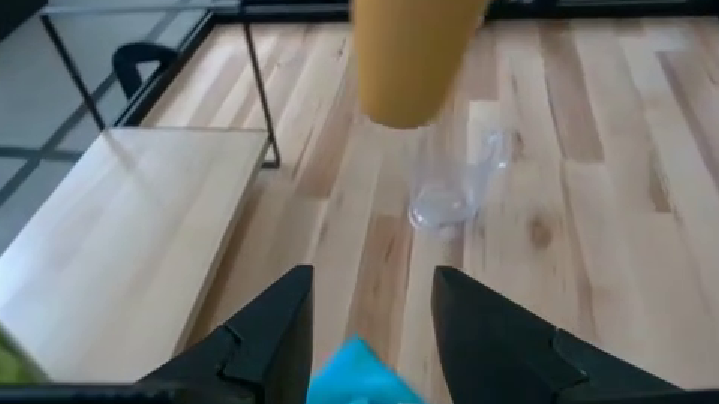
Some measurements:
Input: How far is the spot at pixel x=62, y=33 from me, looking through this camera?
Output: 2.992 m
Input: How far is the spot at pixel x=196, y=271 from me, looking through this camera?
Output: 0.385 m
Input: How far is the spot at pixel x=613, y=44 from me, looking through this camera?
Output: 0.657 m
